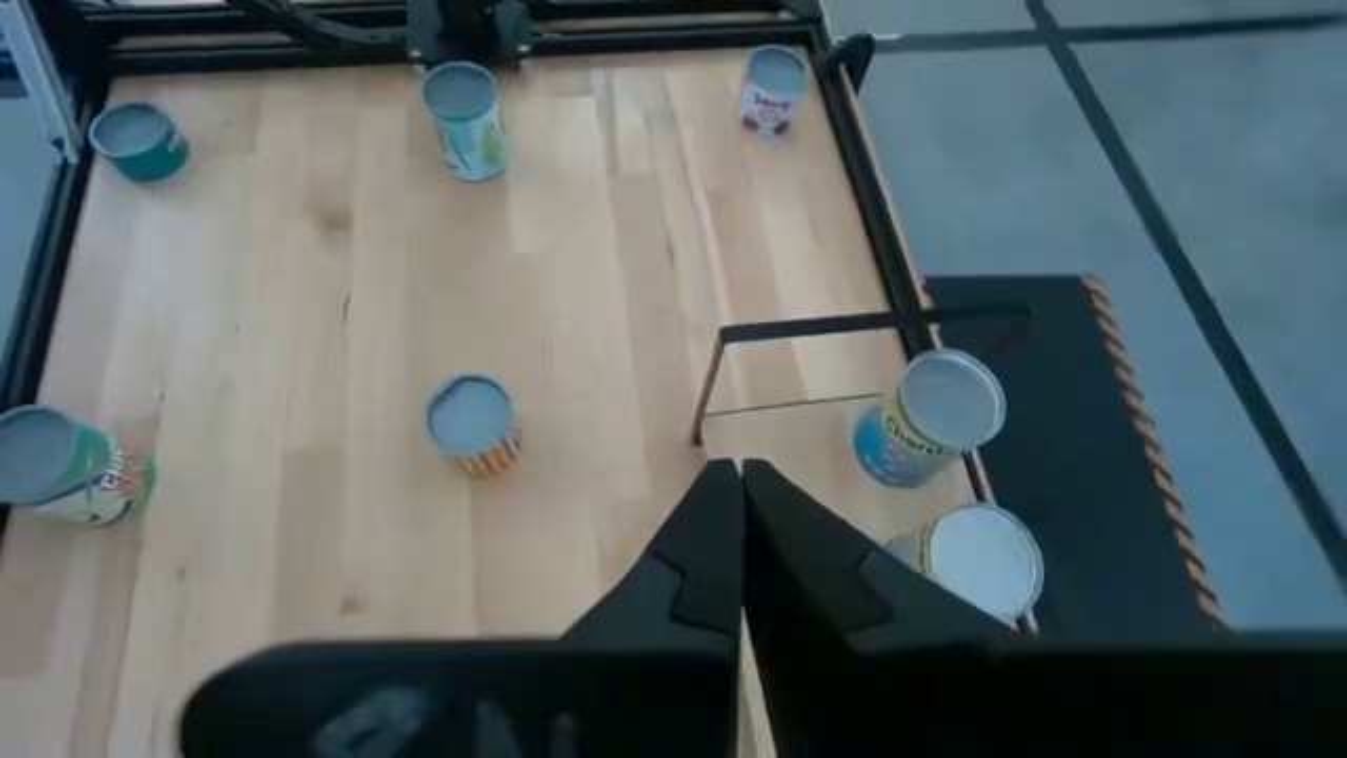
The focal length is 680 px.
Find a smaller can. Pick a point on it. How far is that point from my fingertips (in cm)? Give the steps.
Where the fingertips would meet: at (739, 490), depth ≈ 10.9 cm
Smaller can: at (779, 70), depth ≈ 66.9 cm
Forward = object depth − fingertip depth = 66.9 − 10.9 = 56.0 cm
Right of the fingertips ≈ 9.5 cm
Down from the fingertips ≈ -31.8 cm
Straight-line distance = √(forward² + right² + down²) = √(56.0² + 9.5² + (-31.8)²) = 65.1 cm
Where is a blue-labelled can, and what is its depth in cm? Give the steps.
Position in the image: (137, 140)
Edge pixels: (116, 165), (165, 116)
Span in the image = √((165 − 116)² + (165 − 116)²) = 69 px
True span ≈ 6.1 cm
Depth = focal length × true span / span in the image = 680 × 6.1 / 69 = 60.1 cm
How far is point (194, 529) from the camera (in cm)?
50.4
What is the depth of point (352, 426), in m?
0.545
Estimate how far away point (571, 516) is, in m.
0.529
